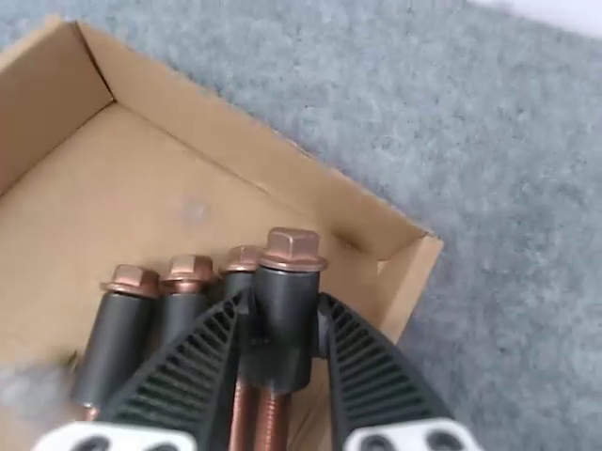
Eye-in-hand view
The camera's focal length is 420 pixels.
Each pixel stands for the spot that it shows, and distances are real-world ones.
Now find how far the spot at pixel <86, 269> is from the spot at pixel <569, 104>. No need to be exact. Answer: approx. 9 in
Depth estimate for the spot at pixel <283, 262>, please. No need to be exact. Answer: approx. 4 in
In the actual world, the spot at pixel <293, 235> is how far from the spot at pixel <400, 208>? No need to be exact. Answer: approx. 3 in
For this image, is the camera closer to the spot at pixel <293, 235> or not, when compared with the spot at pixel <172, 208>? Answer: yep
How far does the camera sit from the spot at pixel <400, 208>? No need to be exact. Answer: approx. 7 in
